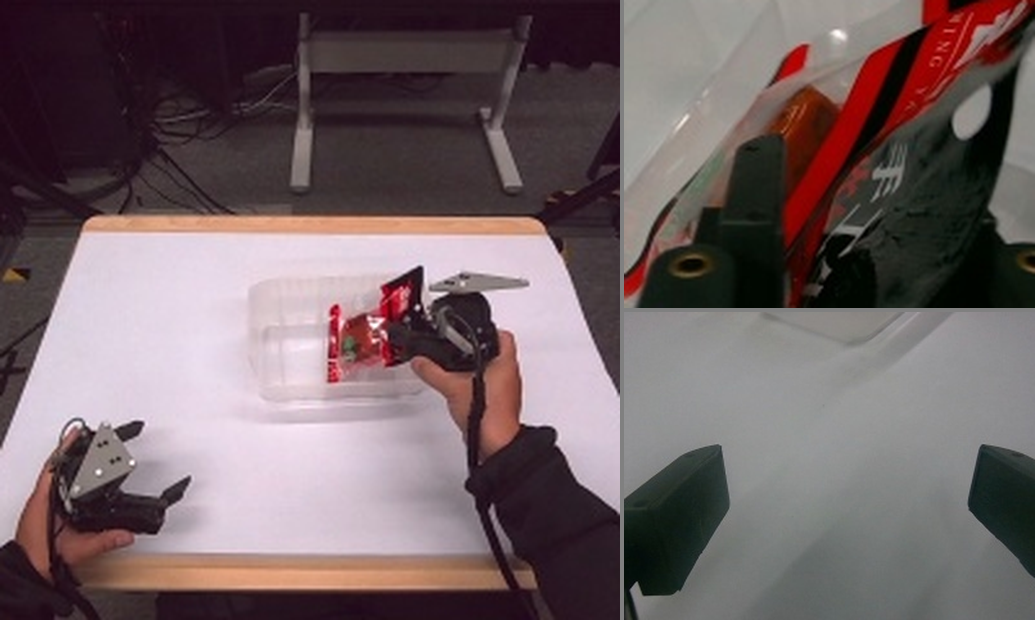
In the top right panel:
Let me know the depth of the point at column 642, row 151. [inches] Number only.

10.3

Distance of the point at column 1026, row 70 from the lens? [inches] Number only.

7.8

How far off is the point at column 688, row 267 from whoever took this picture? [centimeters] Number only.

6.8

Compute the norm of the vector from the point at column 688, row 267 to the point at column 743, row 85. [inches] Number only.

6.2

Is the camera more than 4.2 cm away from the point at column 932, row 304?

yes

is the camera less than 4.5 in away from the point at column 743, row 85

no

